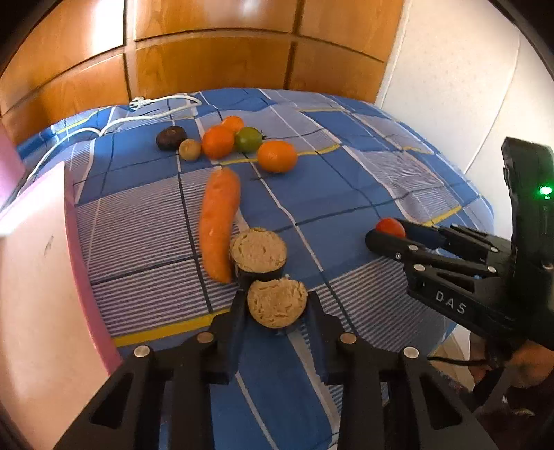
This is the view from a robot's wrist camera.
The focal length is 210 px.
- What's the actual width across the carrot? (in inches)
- roughly 0.9 inches
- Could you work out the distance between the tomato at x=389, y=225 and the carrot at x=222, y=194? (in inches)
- roughly 5.3 inches
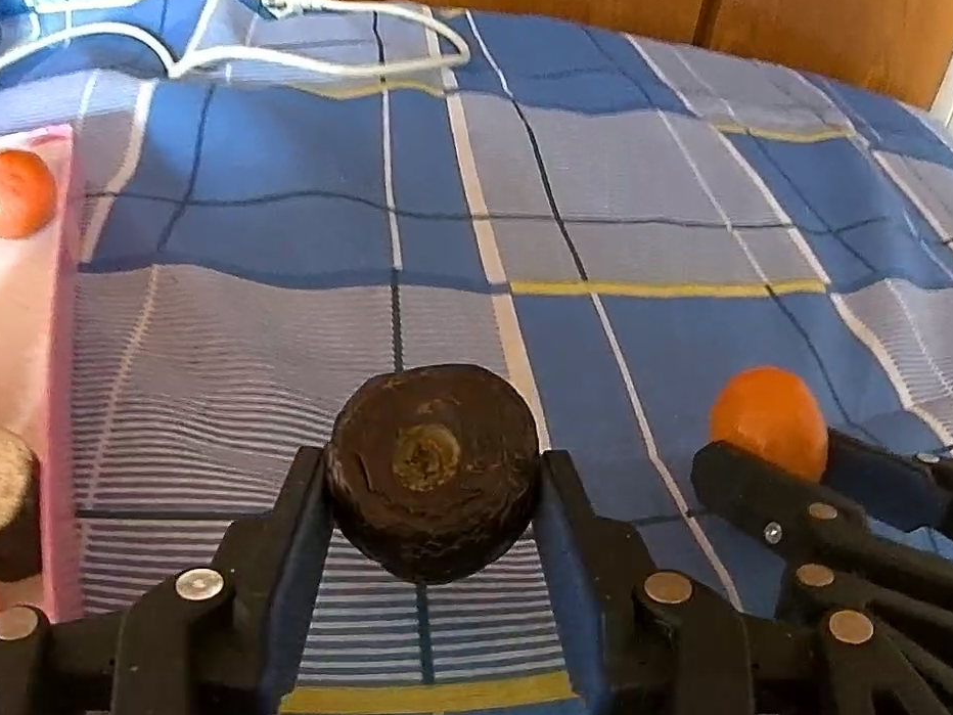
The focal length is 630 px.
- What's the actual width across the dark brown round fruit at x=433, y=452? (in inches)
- roughly 1.5 inches
